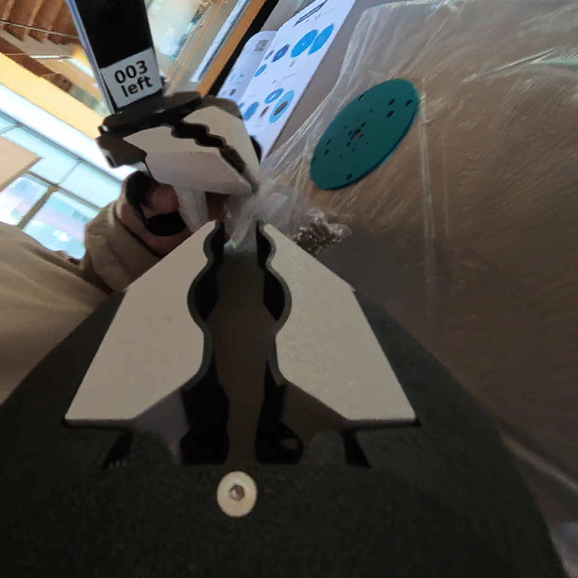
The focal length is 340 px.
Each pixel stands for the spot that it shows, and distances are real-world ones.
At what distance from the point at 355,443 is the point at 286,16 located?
2.095 ft

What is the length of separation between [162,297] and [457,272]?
0.358ft

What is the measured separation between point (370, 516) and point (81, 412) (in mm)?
52

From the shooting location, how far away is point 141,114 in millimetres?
204

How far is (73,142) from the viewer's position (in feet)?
13.031

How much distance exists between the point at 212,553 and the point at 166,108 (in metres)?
0.232

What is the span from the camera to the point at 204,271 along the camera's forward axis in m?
0.100

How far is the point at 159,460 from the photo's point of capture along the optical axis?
0.187 feet

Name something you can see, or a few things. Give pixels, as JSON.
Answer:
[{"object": "film", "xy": [364, 136]}, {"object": "small clear plastic bag", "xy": [243, 213]}]

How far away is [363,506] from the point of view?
0.053 meters

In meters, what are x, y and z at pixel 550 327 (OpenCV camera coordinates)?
(0.074, 0.010, 0.112)

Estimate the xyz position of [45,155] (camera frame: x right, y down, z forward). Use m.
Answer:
(-2.968, -1.627, 3.600)

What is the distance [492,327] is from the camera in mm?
123

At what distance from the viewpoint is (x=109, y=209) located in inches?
11.29

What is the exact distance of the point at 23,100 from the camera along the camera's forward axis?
3590 mm
